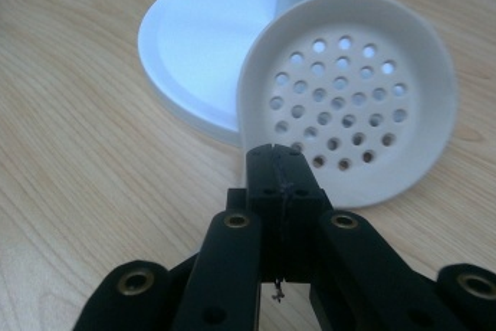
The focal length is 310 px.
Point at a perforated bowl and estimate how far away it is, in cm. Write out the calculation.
Position in the image: (348, 88)
Edge pixels: (259, 37), (440, 150)
Apparent size = √((440 − 259)² + (150 − 37)²) = 213 px
Physical size ≈ 10.0 cm
Depth = focal length × physical size / apparent size = 310 × 10.0 / 213 = 14.6 cm
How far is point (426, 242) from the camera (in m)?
0.15
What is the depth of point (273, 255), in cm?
8.2
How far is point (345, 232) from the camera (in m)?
0.07
